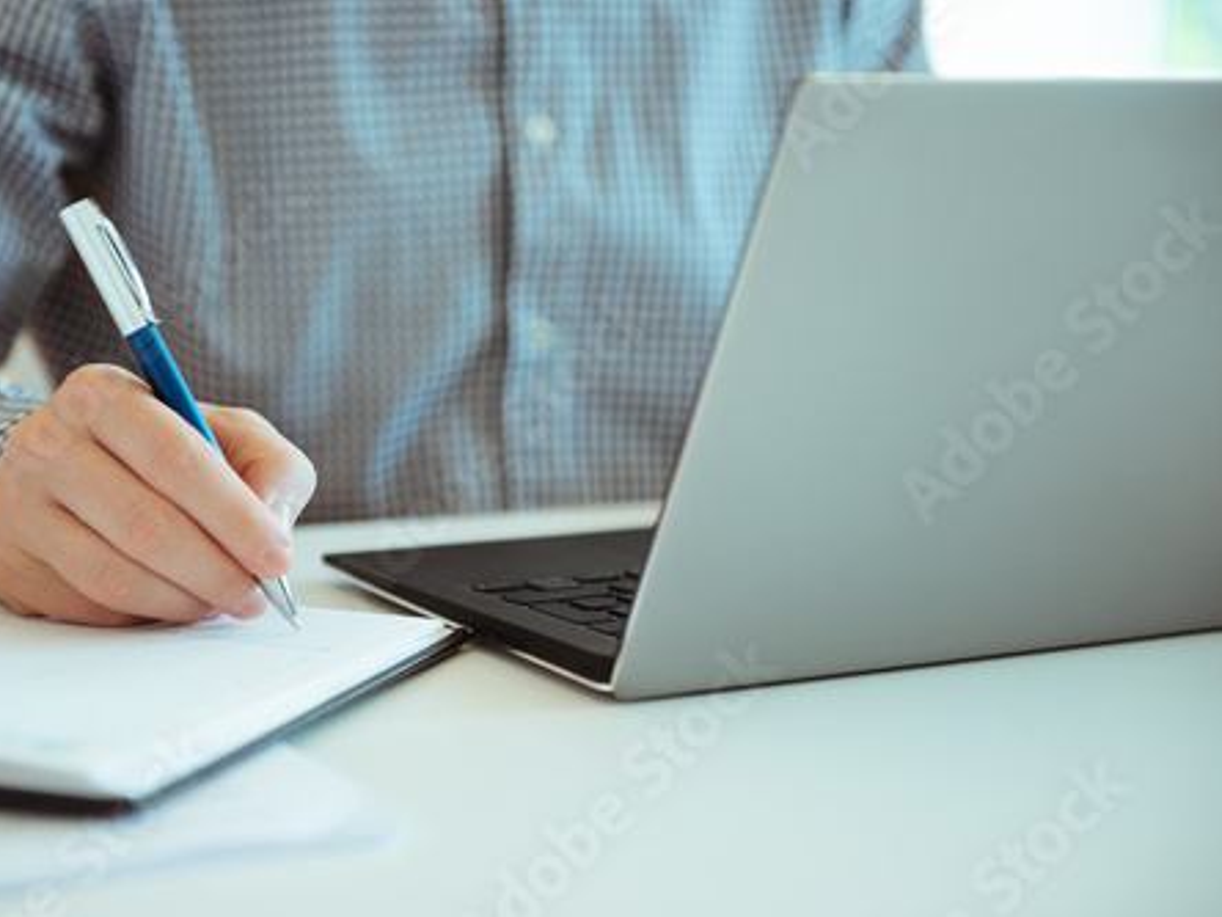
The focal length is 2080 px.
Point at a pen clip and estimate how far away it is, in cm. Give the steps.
Position in the image: (125, 268)
Edges: (103, 221), (155, 323)
Apparent size = √((155 - 103)² + (323 - 221)²) = 114 px
True size ≈ 3.1 cm
Depth = focal length · true size / apparent size = 2080 · 3.1 / 114 = 56.6 cm
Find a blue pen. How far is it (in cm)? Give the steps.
Position in the image: (144, 337)
Edges: (78, 205), (298, 629)
Apparent size = √((298 - 78)² + (629 - 205)²) = 478 px
True size ≈ 12.8 cm
Depth = focal length · true size / apparent size = 2080 · 12.8 / 478 = 55.7 cm
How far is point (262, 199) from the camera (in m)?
0.897
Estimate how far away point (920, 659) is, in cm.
54.2
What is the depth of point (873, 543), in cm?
50.7
